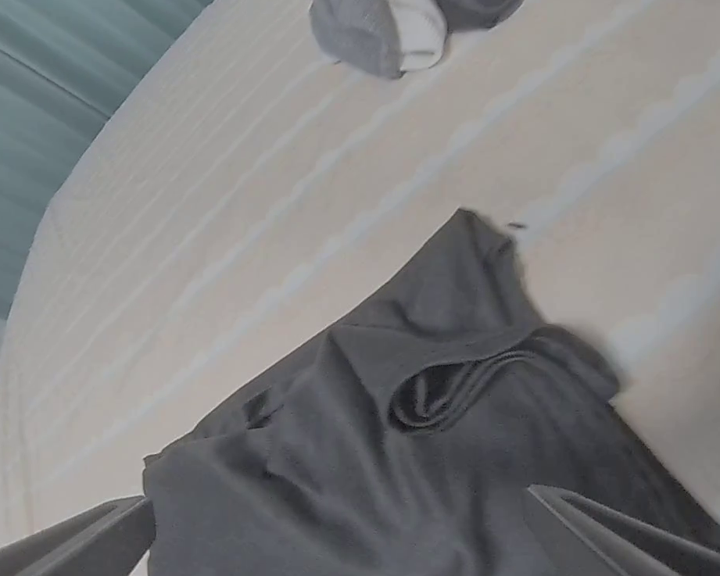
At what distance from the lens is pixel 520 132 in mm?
220

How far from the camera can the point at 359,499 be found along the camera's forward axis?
0.17 m

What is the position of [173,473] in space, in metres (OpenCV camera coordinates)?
(-0.125, 0.125, 0.241)

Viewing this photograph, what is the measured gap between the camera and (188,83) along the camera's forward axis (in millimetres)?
689

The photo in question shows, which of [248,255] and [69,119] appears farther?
[69,119]

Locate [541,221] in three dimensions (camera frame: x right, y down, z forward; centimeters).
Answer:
(9.0, -3.3, 19.3)

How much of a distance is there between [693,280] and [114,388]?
1.571 ft

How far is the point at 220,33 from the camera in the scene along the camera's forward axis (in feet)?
2.35

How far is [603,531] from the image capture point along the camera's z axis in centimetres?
6.6

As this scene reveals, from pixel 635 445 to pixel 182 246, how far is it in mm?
409

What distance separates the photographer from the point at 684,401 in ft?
0.42

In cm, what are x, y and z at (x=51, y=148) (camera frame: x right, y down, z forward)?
(-131.3, -61.2, 141.3)

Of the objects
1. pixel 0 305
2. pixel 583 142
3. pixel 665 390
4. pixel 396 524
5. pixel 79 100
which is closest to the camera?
pixel 665 390

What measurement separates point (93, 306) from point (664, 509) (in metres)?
0.63

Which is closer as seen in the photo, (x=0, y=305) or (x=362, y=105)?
(x=362, y=105)

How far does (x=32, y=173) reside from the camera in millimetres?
1449

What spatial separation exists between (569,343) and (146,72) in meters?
1.72

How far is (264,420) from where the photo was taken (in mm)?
229

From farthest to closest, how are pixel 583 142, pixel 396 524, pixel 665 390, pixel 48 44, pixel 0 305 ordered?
pixel 0 305, pixel 48 44, pixel 583 142, pixel 396 524, pixel 665 390

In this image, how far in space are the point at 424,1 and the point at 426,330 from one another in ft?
0.81

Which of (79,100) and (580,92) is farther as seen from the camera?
(79,100)

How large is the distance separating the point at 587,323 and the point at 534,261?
40 mm

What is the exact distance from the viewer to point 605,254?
16.9 cm
